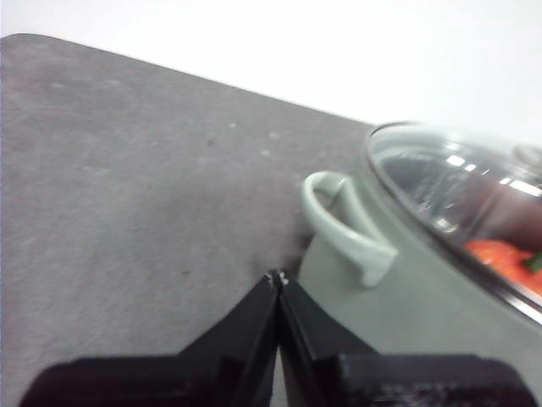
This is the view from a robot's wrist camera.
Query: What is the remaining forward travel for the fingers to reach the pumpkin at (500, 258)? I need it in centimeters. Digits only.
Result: 14.1
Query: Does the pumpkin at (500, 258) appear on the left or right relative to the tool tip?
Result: right
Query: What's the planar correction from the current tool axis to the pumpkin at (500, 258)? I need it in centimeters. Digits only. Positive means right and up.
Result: [16.6, -6.7]
